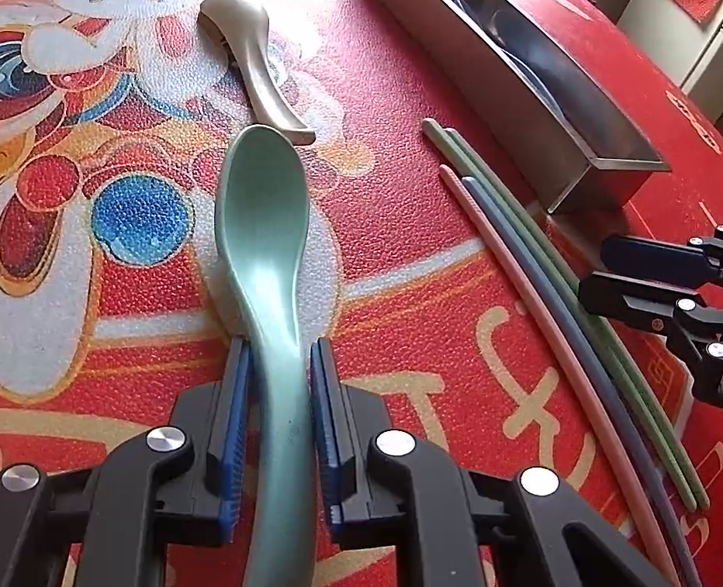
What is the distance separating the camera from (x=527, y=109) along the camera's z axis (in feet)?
0.713

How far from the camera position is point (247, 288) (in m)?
0.124

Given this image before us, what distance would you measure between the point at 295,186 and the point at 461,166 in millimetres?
91

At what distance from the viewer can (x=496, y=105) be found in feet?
0.781

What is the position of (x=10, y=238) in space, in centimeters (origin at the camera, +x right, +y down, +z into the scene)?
(-10.9, -1.4, 12.0)

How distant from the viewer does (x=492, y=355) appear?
16.5 centimetres

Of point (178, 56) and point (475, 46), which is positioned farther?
point (475, 46)

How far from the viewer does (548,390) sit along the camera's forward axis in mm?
166

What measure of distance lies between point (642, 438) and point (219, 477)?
172 millimetres

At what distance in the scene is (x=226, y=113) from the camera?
7.22 inches

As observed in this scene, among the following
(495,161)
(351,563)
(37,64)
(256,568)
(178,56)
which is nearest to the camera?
(256,568)

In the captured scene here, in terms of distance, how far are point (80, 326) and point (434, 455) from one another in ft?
0.326

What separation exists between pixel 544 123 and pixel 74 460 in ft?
0.758

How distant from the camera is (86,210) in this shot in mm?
136

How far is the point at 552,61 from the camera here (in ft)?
0.930

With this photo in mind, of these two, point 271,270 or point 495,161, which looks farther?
point 495,161

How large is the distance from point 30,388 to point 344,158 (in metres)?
0.146

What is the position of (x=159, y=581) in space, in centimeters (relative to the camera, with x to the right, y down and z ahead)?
(-2.7, 4.3, 5.6)

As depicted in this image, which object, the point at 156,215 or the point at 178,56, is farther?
the point at 178,56

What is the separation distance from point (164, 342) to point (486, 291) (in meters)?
0.117

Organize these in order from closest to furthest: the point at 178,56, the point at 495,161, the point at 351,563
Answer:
the point at 351,563 < the point at 178,56 < the point at 495,161

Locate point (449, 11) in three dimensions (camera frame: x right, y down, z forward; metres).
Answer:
(0.059, -0.164, 0.246)

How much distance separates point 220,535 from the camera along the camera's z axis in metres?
0.070
